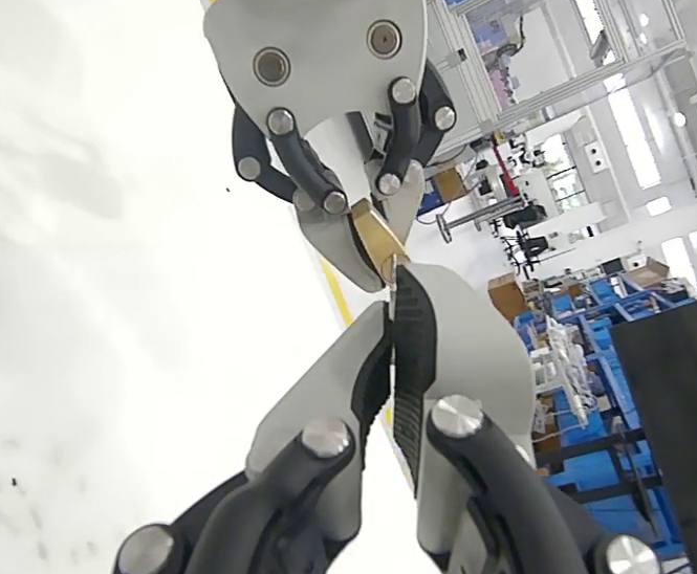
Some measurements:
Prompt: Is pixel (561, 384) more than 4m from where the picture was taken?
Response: No

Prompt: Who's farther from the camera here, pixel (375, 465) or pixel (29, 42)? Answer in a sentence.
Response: Pixel (375, 465) is deeper.

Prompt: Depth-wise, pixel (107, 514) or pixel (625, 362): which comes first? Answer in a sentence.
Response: The closer one is pixel (107, 514).

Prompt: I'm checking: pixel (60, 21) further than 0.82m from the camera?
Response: No

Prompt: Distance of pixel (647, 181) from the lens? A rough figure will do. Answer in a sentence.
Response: That's 6.02m.

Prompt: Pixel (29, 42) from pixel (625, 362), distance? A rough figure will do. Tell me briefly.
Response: 1.99m or so.

